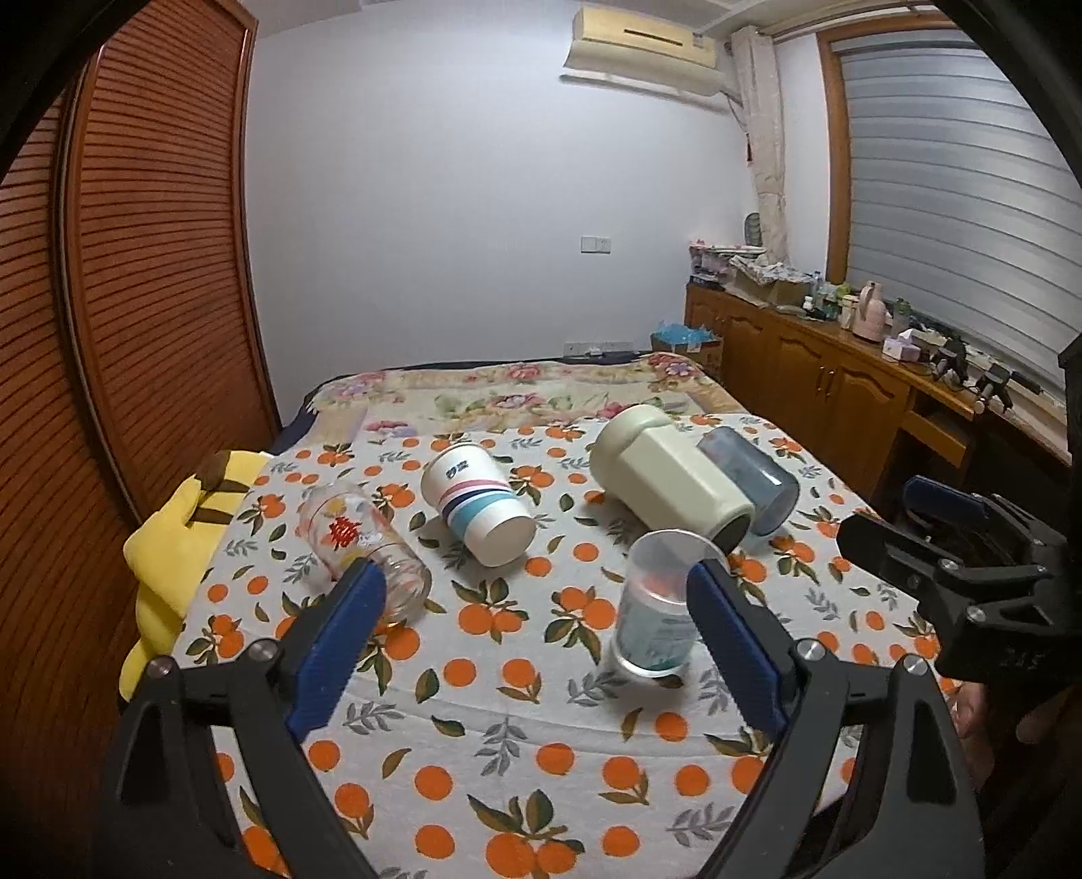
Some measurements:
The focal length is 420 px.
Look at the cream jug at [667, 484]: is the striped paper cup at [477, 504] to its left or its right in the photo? Left.
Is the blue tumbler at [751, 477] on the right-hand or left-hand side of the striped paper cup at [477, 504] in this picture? Right.
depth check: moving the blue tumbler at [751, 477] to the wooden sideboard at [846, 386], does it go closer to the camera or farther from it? Farther.
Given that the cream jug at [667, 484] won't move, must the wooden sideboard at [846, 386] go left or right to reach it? Left.
